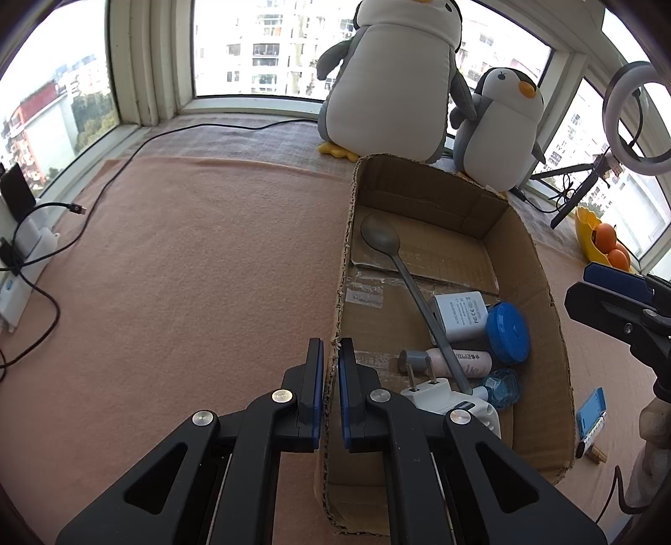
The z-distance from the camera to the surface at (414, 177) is 22.2 cm.
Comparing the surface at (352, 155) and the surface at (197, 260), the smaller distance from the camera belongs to the surface at (197, 260).
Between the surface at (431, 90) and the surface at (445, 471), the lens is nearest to the surface at (445, 471).
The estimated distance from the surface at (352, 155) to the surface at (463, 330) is 25.5 cm.
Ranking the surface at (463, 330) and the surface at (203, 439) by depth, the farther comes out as the surface at (463, 330).
